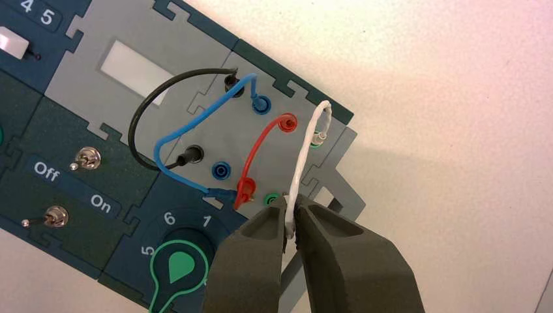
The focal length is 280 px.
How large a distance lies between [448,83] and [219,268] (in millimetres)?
309

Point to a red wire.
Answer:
[257, 147]

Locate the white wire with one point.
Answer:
(300, 160)

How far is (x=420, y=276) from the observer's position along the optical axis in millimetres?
317

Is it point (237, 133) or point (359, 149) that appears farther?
point (359, 149)

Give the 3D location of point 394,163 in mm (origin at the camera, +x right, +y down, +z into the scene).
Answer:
(131, 6, 297)

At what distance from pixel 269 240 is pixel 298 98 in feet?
0.45

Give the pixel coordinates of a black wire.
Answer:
[136,117]

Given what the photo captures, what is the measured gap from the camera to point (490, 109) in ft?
0.95

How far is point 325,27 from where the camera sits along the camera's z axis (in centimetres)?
27.8

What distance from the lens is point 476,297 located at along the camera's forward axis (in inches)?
12.64

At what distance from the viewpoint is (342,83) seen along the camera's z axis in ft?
0.94

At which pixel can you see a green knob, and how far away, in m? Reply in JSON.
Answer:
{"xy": [173, 267], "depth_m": 0.196}

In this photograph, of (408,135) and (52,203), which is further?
(408,135)

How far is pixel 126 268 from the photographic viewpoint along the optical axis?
0.22 m

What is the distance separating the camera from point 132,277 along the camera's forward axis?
0.22m

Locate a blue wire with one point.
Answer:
[189, 126]

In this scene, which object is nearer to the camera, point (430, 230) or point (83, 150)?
point (83, 150)

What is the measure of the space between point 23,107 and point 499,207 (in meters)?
0.46

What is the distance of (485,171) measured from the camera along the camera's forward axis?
0.980ft

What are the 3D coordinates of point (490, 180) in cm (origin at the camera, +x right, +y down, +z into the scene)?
(23.9, 2.4, 30.0)

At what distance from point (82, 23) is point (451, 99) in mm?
336
